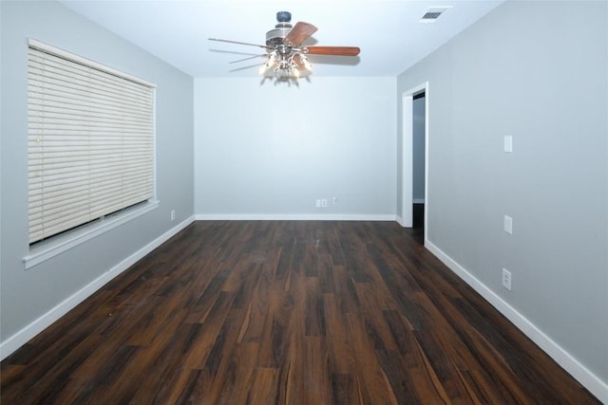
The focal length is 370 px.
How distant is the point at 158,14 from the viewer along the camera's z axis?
3.10 m

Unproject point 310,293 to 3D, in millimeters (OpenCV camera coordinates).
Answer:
(53, 789, 3164)

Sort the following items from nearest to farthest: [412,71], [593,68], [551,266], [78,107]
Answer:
1. [593,68]
2. [551,266]
3. [78,107]
4. [412,71]

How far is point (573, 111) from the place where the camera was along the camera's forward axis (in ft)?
6.65

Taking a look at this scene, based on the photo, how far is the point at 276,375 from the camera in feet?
6.68

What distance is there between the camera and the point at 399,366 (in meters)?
2.11

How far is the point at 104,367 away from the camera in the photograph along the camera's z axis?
2.09m

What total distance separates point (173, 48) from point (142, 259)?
2416 mm

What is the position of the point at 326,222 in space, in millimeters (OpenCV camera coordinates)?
(372, 333, 6094)

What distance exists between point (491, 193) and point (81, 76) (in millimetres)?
3519

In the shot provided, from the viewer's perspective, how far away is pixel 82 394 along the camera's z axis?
1870 millimetres

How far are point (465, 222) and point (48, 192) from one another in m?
3.50

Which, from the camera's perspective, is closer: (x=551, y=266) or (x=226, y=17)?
(x=551, y=266)

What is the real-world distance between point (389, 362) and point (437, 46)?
3.41 meters

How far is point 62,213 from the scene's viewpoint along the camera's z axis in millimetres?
2834

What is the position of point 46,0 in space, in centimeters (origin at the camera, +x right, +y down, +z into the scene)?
(-182, -143, 258)

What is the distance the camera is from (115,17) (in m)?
3.12

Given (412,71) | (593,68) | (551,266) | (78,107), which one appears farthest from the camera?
(412,71)

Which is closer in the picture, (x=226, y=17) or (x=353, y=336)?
(x=353, y=336)

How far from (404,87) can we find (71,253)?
4.75 meters

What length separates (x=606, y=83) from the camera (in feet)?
5.87

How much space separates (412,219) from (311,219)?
5.48 ft

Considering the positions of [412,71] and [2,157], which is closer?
[2,157]
